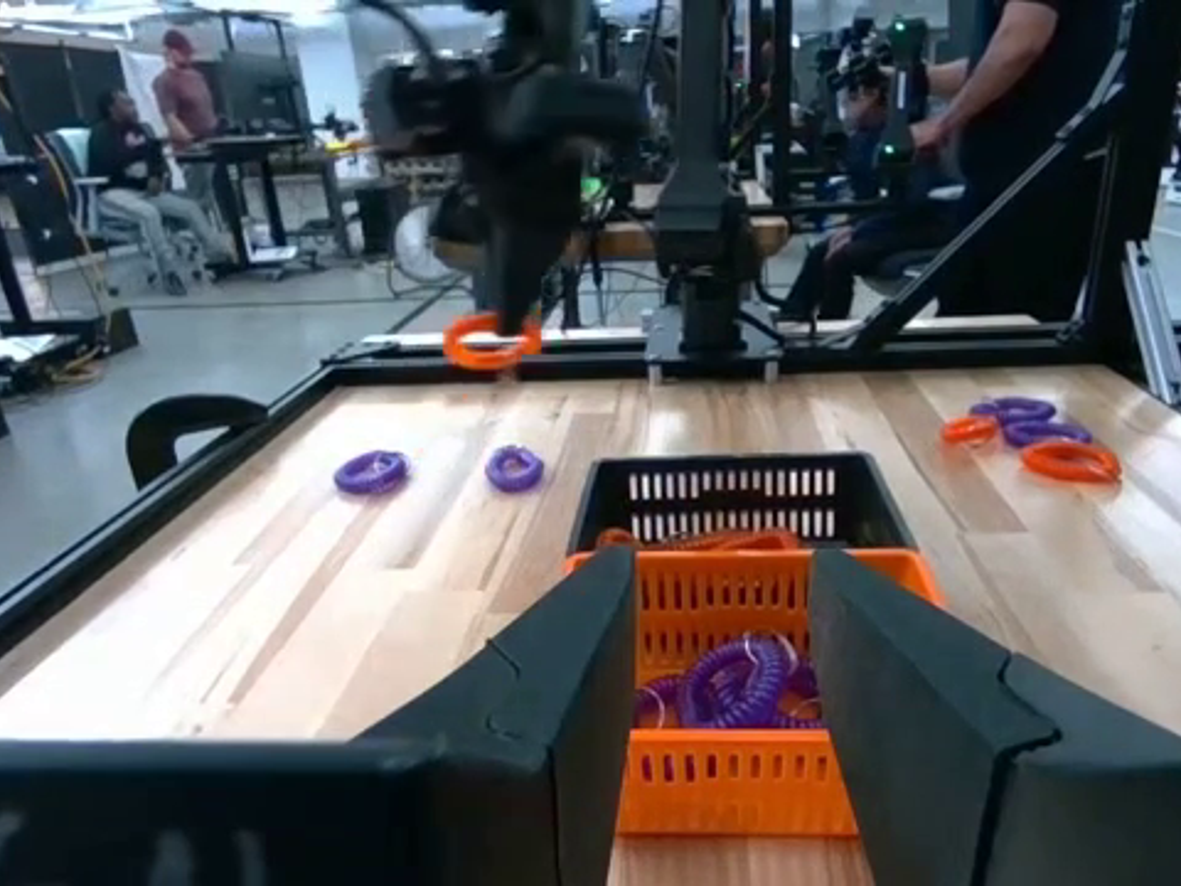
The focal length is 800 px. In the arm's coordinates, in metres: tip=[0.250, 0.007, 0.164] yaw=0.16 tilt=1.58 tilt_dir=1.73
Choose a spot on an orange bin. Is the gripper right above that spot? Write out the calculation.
Orange bin: at (717, 778)
Spot straight below the gripper: below the picture
Error right in the picture ≈ -0.001 m
Error up in the picture ≈ 0.119 m
Picture right, in the arm's axes = (cos(yaw), sin(yaw)) = (cos(0.16), sin(0.16)) = (0.987, 0.159)
Picture up, in the arm's axes = (-sin(yaw), cos(yaw)) = (-0.159, 0.987)
Move = error right × picture right + error up × picture up = -0.001 × (0.987, 0.159) + 0.119 × (-0.159, 0.987) = (-0.020, 0.117) m
New position = tip + move = (0.250, 0.007) + (-0.020, 0.117) = (0.230, 0.124) m
Distance to move = √((-0.020)² + 0.117²) = 0.119 m
Lined up (within 0.02 m)? 0.119 ≥ 0.02, so no
